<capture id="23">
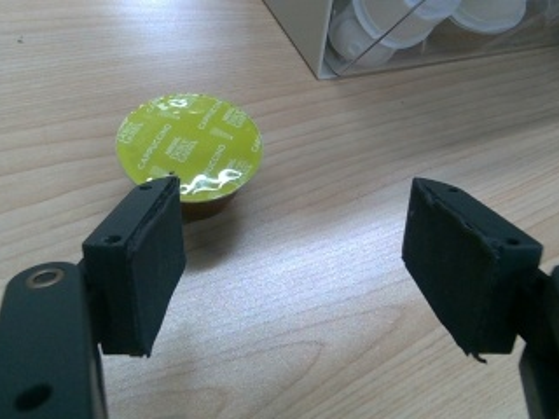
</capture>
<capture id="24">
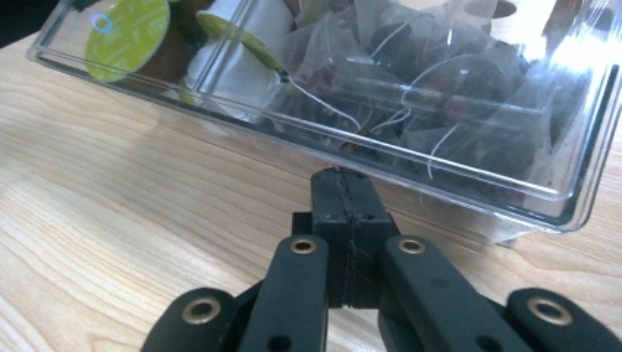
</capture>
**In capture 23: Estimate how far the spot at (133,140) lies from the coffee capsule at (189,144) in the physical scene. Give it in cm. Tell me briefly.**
Approximately 2.0 cm.

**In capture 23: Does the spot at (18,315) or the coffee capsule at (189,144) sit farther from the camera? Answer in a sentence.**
It's the coffee capsule at (189,144).

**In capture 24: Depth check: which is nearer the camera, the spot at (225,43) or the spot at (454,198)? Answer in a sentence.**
The spot at (454,198) is in front.

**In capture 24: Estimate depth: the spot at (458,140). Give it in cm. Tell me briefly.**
Around 12.0 cm.

